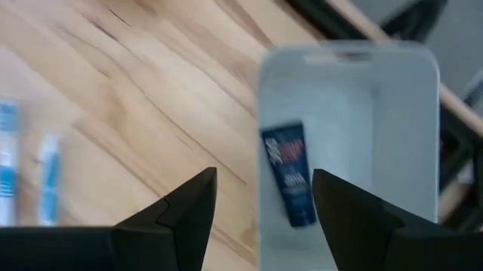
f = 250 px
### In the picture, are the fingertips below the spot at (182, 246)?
no

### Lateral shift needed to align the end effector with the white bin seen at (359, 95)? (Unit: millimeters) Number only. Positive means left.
-115

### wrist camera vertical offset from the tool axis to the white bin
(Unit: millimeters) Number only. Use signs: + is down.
-6

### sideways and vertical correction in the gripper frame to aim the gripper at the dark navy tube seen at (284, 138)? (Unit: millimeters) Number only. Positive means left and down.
(-33, 36)

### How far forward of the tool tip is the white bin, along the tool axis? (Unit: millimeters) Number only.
165

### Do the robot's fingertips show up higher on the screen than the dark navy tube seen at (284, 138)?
no

